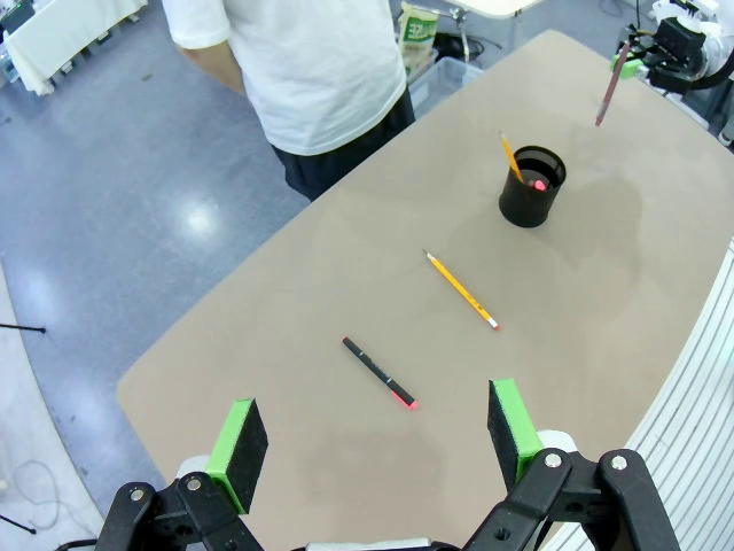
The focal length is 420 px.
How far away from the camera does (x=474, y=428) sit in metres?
0.51

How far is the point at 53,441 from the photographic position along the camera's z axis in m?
1.45

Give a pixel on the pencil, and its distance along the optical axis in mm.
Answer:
(461, 290), 582 mm

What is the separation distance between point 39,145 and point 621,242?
3484mm

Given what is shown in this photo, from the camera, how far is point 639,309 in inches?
21.47

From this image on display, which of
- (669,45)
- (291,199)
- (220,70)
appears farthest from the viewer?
(291,199)

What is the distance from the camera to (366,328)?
0.58 metres

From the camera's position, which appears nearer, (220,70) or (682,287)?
(682,287)

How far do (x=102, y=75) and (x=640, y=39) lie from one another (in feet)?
11.46

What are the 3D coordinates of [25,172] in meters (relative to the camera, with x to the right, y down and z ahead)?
(-2.495, -0.798, 2.193)

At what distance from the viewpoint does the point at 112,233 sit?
1.86 m

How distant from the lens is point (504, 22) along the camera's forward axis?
7.195 ft

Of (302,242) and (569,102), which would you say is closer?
(302,242)

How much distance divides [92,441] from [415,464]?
165.9cm

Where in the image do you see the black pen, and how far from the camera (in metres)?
[379, 372], 0.542 metres

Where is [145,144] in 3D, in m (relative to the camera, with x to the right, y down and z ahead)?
(-1.307, -0.805, 2.083)

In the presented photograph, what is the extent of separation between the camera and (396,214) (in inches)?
25.45

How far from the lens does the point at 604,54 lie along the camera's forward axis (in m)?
2.11

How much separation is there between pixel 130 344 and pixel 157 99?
1.60m
